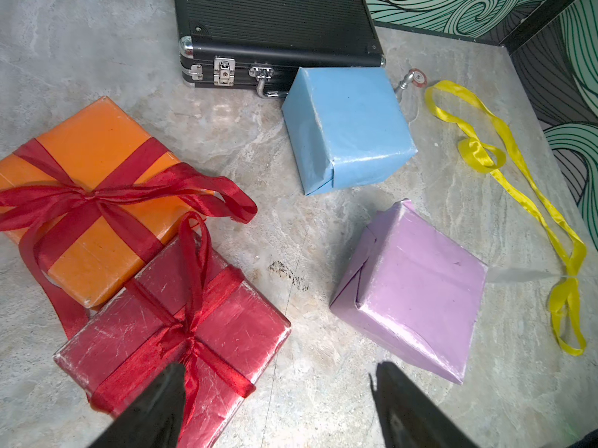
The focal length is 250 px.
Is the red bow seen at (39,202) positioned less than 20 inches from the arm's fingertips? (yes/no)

Yes.

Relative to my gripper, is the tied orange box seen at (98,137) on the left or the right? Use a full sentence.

Compared with the jaws, the tied orange box seen at (98,137) is off to the left.

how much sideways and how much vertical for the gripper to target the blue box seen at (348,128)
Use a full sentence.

To face the blue box seen at (348,128) head-on, the hand should translate 3 inches right and 2 inches up.

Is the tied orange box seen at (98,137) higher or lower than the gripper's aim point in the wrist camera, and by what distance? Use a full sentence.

In the gripper frame, the vertical correction needed to align with the tied orange box seen at (98,137) is 2 inches up.

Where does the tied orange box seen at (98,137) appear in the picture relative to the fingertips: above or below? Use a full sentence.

In the picture, the tied orange box seen at (98,137) is above the fingertips.

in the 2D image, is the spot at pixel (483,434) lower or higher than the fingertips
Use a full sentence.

The spot at pixel (483,434) is lower in the 2D image.

